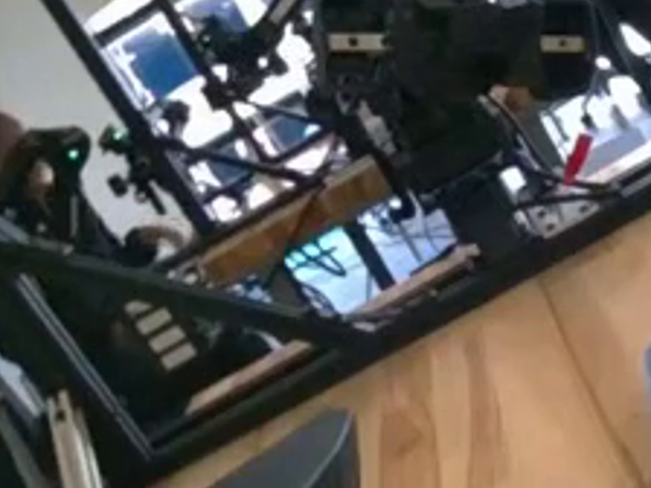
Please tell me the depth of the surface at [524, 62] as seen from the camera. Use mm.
Around 578 mm.
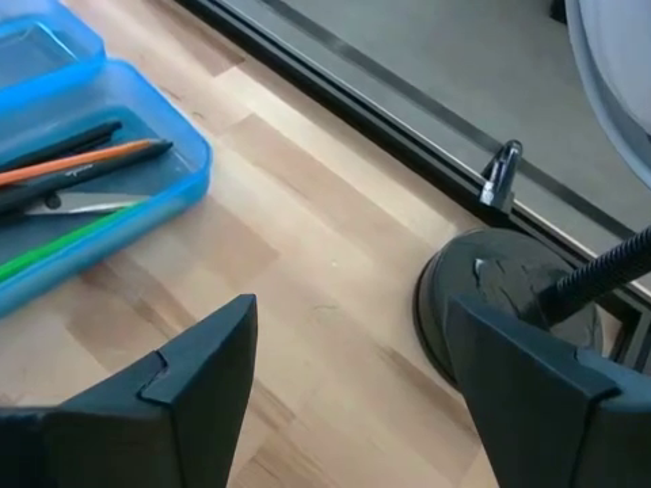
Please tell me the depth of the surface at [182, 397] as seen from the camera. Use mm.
Around 60 mm.
